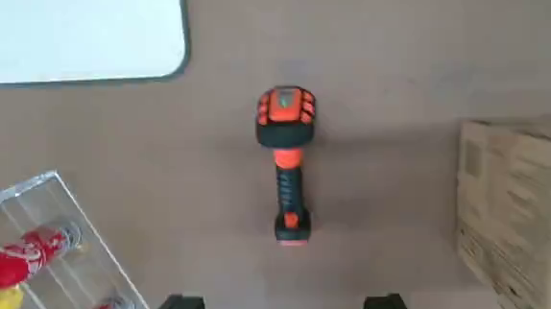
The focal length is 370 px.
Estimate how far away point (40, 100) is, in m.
0.510
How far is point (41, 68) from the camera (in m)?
0.498
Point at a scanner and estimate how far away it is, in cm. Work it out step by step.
Location: (284, 161)
Opposite edges: (280, 243), (287, 86)
Size in the image = √((287 - 280)² + (243 - 86)²) = 157 px
Actual size ≈ 19.9 cm
Depth = focal length · actual size / size in the image = 370 · 19.9 / 157 = 46.9 cm
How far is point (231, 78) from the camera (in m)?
0.497
